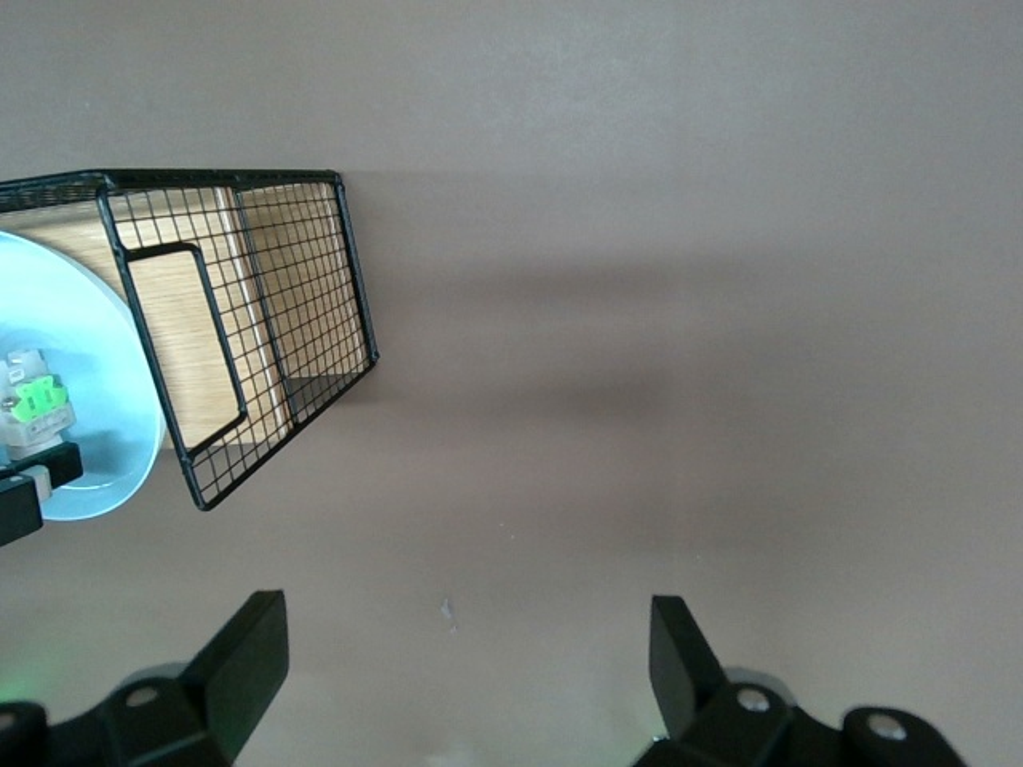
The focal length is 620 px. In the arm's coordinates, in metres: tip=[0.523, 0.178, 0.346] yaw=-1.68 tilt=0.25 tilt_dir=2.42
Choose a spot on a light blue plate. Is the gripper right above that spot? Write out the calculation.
Light blue plate: at (61, 312)
Going straight down, the gripper lands at: (560, 323)
Error right in the image ≈ -0.289 m
Error up in the image ≈ 0.037 m
Image right, in the arm's axes = (cos(yaw), sin(yaw)) = (cos(-1.68), sin(-1.68)) = (-0.109, -0.994)
Image up, in the arm's axes = (-sin(yaw), cos(yaw)) = (0.994, -0.109)
Move = error right · image right + error up · image up = -0.289 · (-0.109, -0.994) + 0.037 · (0.994, -0.109) = (0.068, 0.283) m
Target = tip + move = (0.523, 0.178) + (0.068, 0.283) = (0.591, 0.461) m
Distance to move = √(0.068² + 0.283²) = 0.291 m
Lined up (within 0.02 m)? 0.291 ≥ 0.02, so no
